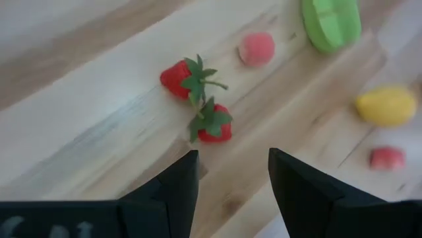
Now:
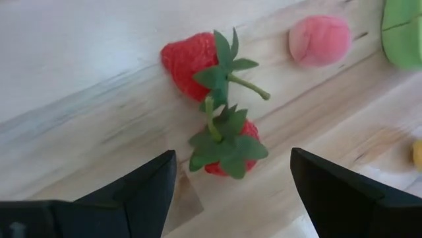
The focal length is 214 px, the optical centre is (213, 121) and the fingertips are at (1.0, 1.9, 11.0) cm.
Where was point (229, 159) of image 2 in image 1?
[211, 127]
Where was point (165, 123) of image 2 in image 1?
[172, 119]
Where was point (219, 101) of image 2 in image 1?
[198, 96]
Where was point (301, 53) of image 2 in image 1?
[247, 59]
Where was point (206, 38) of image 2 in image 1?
[183, 63]
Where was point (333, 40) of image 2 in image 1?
[262, 47]
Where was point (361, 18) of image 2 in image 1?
[287, 26]
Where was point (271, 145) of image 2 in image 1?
[245, 121]
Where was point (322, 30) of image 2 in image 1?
[254, 43]
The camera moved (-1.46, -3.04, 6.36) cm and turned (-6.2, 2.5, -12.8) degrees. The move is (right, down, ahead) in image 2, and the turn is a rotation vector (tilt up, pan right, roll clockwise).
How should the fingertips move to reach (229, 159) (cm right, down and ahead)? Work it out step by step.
In image 1: (211, 127)
Lens distortion: small
With the camera's turn undone = (211, 127) rotated by (6.2, -2.5, 12.8) degrees = (203, 102)
Disparity in y = 102 - 159 = -57 px
Pixels from centre = 102 - 121 = -19 px
Depth = (focal length * move down - pixels from centre * move ahead) / disparity = (214 * (-3.04) - (-19) * 6.36) / (-57) = (-650.56 - (-120.84)) / (-57) = -529.72 / (-57) = 9.3 cm
Right of the camera = (x - centre x) * depth / focal length = (229 - 213) * 9.3 / 214 = 0.7 cm
Down from the camera = (y - centre y) * depth / focal length = (159 - 121) * 9.3 / 214 = 1.7 cm
Offset = (right, down, depth) - fingertips = (0.7, 1.7, 9.3) - (1.0, 1.9, 11.0) = (-0.3, -0.2, -1.7) cm
Between the fingers? yes
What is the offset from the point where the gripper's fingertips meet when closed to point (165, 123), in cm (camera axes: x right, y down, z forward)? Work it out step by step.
In image 1: (172, 119)
Lens distortion: small
With the camera's turn undone = (172, 119) rotated by (6.2, -2.5, 12.8) degrees = (166, 85)
Disparity in y = 85 - 123 = -38 px
Pixels from centre = 85 - 121 = -36 px
Depth = (focal length * move down - pixels from centre * move ahead) / disparity = (214 * (-3.04) - (-36) * 6.36) / (-38) = (-650.56 - (-228.96)) / (-38) = -421.6 / (-38) = 11.1 cm
Right of the camera = (x - centre x) * depth / focal length = (165 - 213) * 11.1 / 214 = -2.5 cm
Down from the camera = (y - centre y) * depth / focal length = (123 - 121) * 11.1 / 214 = 0.1 cm
Offset = (right, down, depth) - fingertips = (-2.5, 0.1, 11.1) - (1.0, 1.9, 11.0) = (-3.5, -1.8, 0.1) cm
Between the fingers? maybe
